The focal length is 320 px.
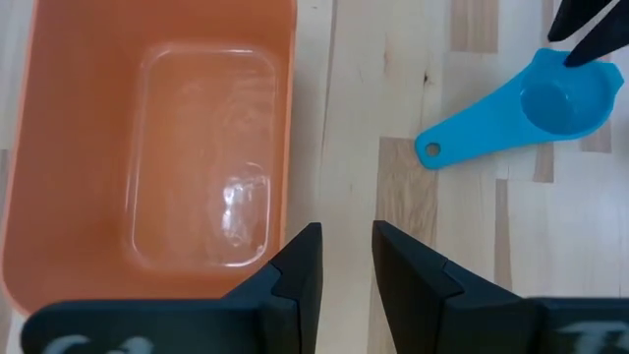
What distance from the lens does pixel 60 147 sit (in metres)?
0.186

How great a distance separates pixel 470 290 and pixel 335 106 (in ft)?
0.666

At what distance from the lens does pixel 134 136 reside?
0.239 m

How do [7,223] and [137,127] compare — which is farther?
[137,127]

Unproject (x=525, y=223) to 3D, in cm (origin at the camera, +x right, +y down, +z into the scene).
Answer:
(15.6, 3.3, 23.6)

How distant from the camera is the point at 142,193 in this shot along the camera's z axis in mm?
233

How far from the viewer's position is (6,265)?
15.6 centimetres

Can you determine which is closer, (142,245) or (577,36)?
(142,245)

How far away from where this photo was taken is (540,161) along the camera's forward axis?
243mm

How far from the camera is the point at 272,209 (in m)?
0.233

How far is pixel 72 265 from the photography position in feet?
0.617

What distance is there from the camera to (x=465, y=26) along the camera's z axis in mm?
258

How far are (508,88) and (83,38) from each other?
0.286 metres

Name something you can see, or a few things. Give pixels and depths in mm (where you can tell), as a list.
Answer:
- light blue cup (532, 103): 224 mm
- orange basket (290, 117)

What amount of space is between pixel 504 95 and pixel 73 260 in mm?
301

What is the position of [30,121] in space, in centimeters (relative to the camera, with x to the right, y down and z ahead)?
(-15.4, -3.1, 16.9)

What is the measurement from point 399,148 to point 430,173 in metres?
0.030

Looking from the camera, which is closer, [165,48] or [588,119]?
[588,119]
